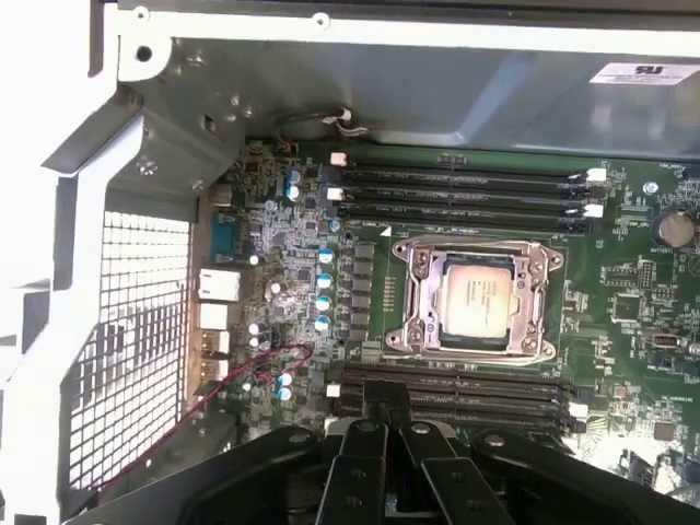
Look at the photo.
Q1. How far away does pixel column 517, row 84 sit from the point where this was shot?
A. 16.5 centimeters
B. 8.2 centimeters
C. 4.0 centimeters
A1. A.

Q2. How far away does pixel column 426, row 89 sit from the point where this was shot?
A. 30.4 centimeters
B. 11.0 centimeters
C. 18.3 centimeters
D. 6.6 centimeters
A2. C.

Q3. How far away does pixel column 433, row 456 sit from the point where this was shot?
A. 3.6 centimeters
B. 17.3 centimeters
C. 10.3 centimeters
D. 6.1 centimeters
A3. C.

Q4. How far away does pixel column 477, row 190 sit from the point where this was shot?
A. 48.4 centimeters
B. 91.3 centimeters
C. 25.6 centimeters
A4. C.

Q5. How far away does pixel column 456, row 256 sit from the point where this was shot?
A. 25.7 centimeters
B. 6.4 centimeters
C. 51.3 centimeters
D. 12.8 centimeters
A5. A.

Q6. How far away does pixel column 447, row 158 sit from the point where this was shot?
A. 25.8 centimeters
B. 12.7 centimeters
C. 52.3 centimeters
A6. A.

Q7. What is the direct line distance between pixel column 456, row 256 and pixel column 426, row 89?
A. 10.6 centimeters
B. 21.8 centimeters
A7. A.

